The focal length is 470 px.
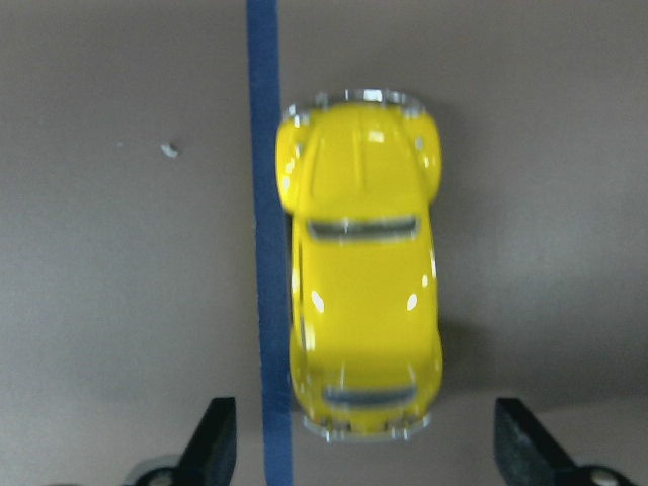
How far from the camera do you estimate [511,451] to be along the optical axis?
0.135 meters

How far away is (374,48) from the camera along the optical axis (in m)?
0.153

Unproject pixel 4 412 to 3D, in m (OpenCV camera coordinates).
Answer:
(-0.117, 0.061, 0.170)

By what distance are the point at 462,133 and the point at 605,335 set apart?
8.7 centimetres

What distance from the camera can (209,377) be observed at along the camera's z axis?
0.167 m

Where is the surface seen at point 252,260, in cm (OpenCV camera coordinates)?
(-2.6, 0.5, 16.2)

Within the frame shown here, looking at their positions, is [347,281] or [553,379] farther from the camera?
[553,379]

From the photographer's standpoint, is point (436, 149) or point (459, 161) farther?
point (459, 161)

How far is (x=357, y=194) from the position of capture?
0.128 m

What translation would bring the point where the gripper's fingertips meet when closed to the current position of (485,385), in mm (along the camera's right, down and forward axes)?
(44, -8, 6)

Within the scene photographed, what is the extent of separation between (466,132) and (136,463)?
0.542 ft

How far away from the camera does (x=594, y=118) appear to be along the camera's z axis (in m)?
0.155

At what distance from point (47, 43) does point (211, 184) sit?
7.1 cm

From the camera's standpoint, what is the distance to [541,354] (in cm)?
16.5

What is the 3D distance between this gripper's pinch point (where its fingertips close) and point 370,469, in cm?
2.6

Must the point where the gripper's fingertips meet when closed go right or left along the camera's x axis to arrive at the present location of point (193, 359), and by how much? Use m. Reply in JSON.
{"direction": "left", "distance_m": 0.059}

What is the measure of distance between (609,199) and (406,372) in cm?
9.3

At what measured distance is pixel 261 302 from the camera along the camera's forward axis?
0.536ft

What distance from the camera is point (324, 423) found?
0.444 ft

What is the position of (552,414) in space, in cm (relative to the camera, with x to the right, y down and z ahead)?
(8.0, 6.0, 16.7)

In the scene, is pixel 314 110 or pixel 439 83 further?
pixel 439 83

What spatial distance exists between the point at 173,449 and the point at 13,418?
2.34 inches

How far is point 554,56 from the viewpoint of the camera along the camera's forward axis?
15.3 centimetres

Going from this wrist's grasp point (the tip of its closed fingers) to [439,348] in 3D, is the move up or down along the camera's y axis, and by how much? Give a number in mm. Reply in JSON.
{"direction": "up", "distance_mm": 27}

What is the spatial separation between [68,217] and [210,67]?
0.231ft
